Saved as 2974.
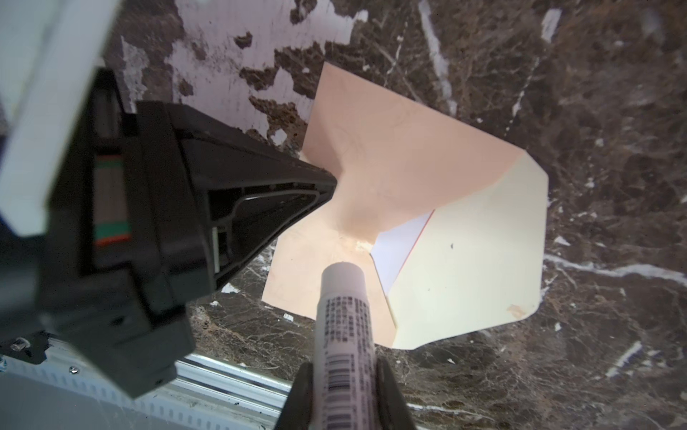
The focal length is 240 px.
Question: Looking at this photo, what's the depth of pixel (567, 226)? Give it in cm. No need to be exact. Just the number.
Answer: 14

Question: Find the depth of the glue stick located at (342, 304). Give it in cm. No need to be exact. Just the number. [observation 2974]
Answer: 10

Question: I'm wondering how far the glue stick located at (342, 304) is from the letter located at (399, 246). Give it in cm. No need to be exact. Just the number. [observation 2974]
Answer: 7

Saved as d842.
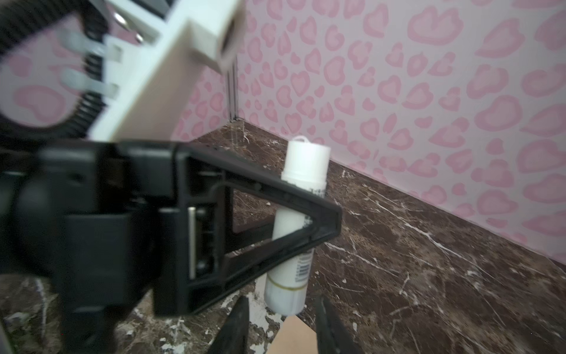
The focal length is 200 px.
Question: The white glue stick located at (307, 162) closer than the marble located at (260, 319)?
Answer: Yes

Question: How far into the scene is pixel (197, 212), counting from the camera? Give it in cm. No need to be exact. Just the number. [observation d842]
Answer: 8

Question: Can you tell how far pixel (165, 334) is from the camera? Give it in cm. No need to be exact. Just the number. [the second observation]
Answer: 29

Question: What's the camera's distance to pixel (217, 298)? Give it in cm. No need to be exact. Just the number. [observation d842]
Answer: 8

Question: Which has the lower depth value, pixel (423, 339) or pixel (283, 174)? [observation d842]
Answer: pixel (283, 174)

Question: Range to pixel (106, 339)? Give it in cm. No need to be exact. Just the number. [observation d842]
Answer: 6

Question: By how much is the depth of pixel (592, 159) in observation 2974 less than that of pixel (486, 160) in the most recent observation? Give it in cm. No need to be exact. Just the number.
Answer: 35

